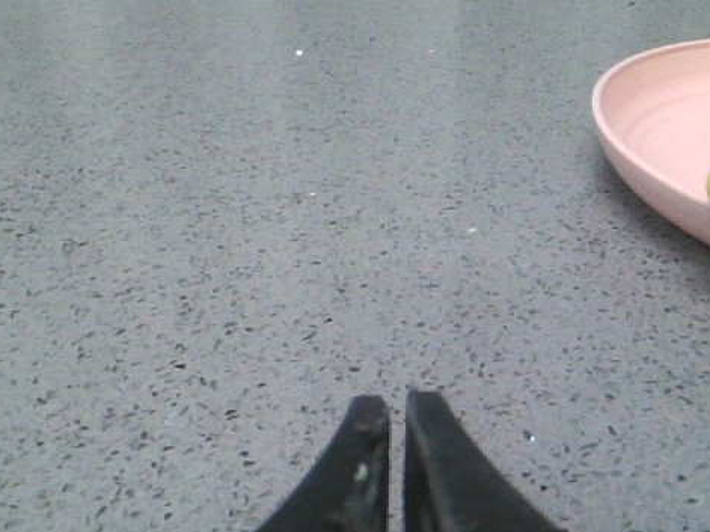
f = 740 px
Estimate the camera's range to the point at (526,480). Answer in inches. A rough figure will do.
It's roughly 7 inches from the lens.

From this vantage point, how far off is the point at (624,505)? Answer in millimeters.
Around 161 millimeters.

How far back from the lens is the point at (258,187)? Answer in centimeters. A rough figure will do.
Roughly 29 centimeters from the viewpoint.

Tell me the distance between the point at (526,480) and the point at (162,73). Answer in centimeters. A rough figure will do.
Just about 30 centimeters.

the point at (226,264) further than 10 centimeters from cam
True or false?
True

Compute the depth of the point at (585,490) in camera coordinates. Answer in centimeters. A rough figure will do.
It's 16 centimeters away.

